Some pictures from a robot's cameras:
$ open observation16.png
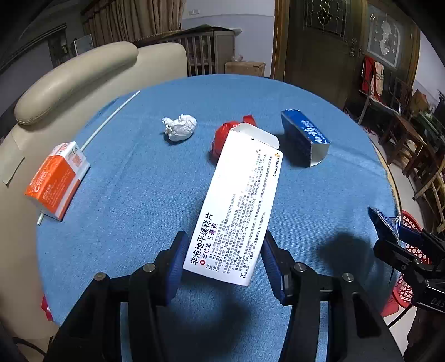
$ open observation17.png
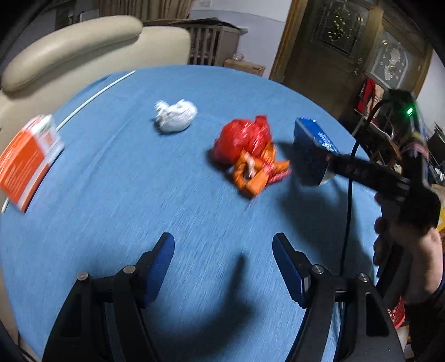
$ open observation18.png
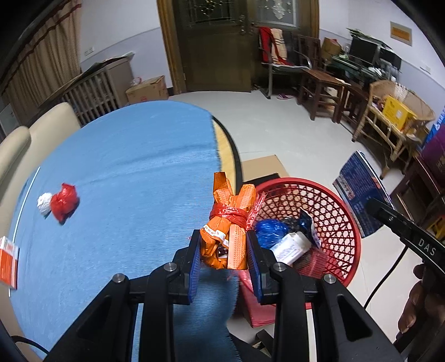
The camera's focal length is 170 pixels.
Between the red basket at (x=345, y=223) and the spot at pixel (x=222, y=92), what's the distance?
237.0 centimeters
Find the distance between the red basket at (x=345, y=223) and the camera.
26.1 centimeters
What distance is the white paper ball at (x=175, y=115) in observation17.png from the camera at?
21.3 centimeters
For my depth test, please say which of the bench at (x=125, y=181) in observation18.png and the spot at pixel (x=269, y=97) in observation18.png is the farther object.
The spot at pixel (x=269, y=97) in observation18.png
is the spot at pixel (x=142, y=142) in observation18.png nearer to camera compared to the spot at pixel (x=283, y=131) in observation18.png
Yep
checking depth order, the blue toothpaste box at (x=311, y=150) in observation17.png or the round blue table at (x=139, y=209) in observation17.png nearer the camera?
The round blue table
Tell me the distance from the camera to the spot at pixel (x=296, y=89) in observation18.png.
207.1 centimeters
